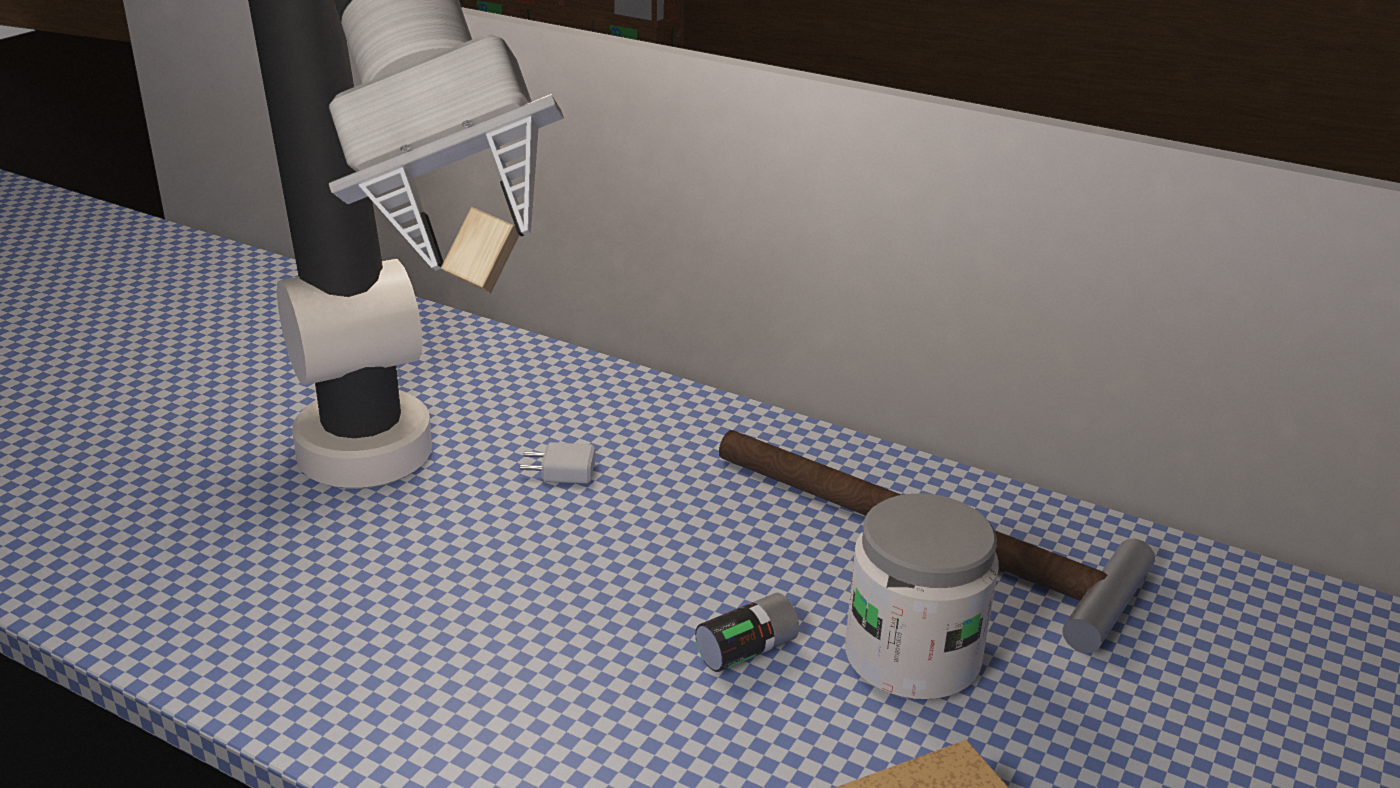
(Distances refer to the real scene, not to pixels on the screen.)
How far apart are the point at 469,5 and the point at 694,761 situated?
2856mm

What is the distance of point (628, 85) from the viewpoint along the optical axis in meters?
1.365

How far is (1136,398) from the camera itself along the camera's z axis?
1.235m

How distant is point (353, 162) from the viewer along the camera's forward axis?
0.675m

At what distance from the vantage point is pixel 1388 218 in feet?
3.478

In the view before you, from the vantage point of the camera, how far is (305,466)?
103.5 cm

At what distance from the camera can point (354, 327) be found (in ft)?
3.202

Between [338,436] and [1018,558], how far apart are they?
520 mm

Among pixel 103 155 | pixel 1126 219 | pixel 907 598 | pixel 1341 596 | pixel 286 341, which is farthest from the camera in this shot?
pixel 103 155

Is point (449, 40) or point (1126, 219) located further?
point (1126, 219)

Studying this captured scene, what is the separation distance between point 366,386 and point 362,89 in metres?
0.375

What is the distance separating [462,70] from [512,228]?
83mm

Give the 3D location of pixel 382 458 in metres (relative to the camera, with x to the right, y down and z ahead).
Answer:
(-0.243, 0.049, 1.021)

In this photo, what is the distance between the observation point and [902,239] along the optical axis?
50.59 inches

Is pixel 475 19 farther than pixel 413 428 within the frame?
Yes

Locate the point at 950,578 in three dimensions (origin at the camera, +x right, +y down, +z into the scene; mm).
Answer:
(150, 110, 796)

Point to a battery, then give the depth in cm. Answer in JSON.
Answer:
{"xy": [746, 631], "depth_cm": 85.6}

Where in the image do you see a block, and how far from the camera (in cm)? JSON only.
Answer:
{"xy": [481, 250], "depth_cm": 66.9}

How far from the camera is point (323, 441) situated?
102.5cm
